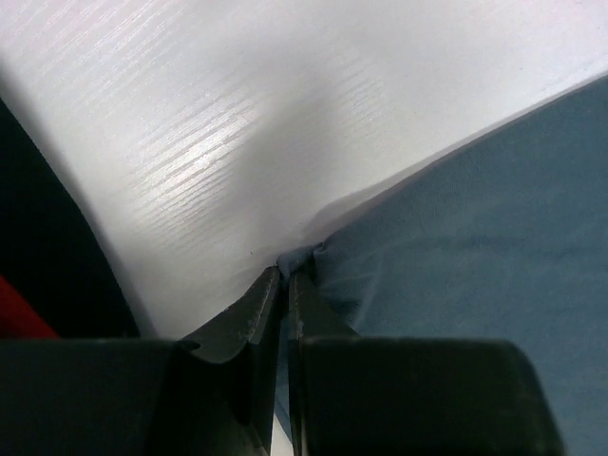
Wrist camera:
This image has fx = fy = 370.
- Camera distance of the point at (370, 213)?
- 5.3 inches
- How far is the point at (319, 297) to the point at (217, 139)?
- 2.5 inches
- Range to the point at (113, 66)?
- 4.7 inches
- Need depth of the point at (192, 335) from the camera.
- 3.3 inches
